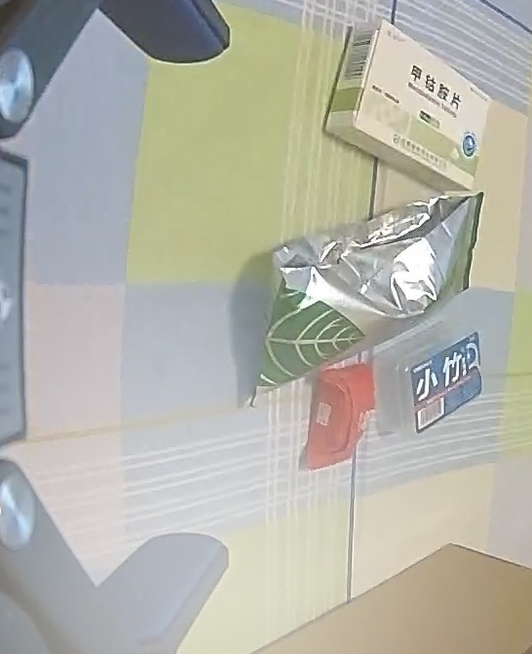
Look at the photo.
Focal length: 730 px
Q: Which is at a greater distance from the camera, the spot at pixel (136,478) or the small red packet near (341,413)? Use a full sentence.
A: When the spot at pixel (136,478) and the small red packet near (341,413) are compared by camera distance, the farther is the small red packet near (341,413).
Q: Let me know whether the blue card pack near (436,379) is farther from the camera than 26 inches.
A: no
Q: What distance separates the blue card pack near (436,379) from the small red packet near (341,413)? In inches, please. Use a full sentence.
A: In the real scene, the blue card pack near (436,379) and the small red packet near (341,413) are separated by 3.0 inches, point to point.
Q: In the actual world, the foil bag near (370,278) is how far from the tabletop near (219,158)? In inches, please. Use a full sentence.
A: As the crow flies, the foil bag near (370,278) to the tabletop near (219,158) is 4.2 inches.
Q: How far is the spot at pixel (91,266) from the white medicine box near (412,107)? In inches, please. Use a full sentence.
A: The spot at pixel (91,266) and the white medicine box near (412,107) are 8.6 inches apart.
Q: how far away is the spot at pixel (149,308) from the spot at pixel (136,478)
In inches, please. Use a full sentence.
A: The distance from the spot at pixel (136,478) to the spot at pixel (149,308) is 3.4 inches.
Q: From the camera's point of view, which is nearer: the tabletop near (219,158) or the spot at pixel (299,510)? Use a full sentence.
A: Measured from the camera, the closer of the tabletop near (219,158) and the spot at pixel (299,510) is the tabletop near (219,158).
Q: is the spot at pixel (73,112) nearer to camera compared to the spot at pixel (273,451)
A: yes
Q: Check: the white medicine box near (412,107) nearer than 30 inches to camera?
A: yes
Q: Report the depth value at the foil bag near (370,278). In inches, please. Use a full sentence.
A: Measured from the camera, the foil bag near (370,278) is 15.8 inches away.
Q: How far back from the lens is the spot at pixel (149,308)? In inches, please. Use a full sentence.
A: The spot at pixel (149,308) lies at roughly 14.0 inches from the camera.
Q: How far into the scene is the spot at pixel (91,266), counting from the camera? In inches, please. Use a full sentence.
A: Looking through the camera, the spot at pixel (91,266) is about 13.1 inches away.
